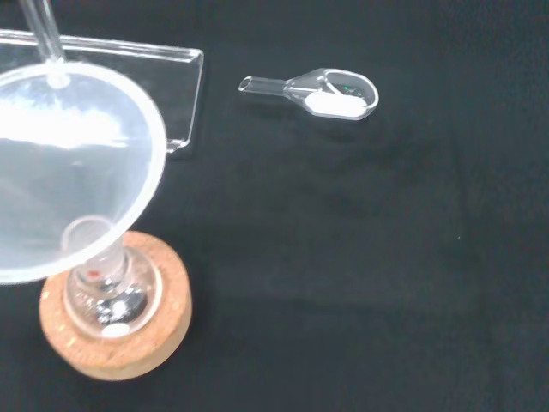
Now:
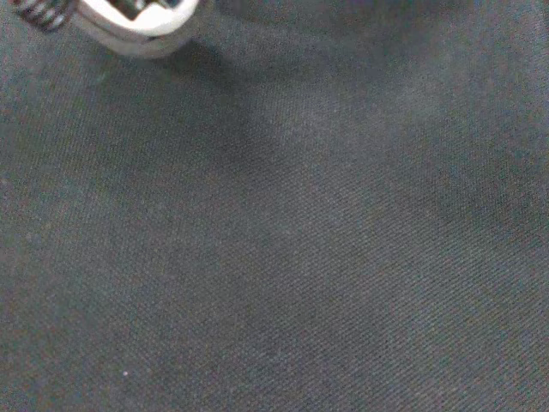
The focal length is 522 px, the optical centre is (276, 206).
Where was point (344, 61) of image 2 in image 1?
[380, 148]
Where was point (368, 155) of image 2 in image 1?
[392, 178]
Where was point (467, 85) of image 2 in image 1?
[425, 153]
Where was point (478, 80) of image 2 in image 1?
[429, 151]
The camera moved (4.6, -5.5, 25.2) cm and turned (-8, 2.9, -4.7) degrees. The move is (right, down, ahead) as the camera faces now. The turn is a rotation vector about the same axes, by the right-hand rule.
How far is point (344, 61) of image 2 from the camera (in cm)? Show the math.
In image 1: (380, 148)
Lens distortion: small
Without the rotation = (380, 148) rotated by (8, -2.9, 4.7) degrees = (362, 81)
Parallax in y = 81 - 61 = 20 px
Pixels from centre = 81 - 206 = -125 px
Depth = (focal length · move down - pixels from centre · move ahead) / parallax = (522 · (-5.5) - (-125) · 25.2) / 20 = (-2871 - (-3150)) / 20 = 279 / 20 = 13.9 cm
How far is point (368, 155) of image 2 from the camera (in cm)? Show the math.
In image 1: (392, 178)
Lens distortion: small
Without the rotation = (392, 178) rotated by (8, -2.9, 4.7) degrees = (371, 113)
Parallax in y = 113 - 155 = -42 px
Pixels from centre = 113 - 206 = -93 px
Depth = (focal length · move down - pixels from centre · move ahead) / parallax = (522 · (-5.5) - (-93) · 25.2) / (-42) = (-2871 - (-2343.6)) / (-42) = -527.4 / (-42) = 12.6 cm
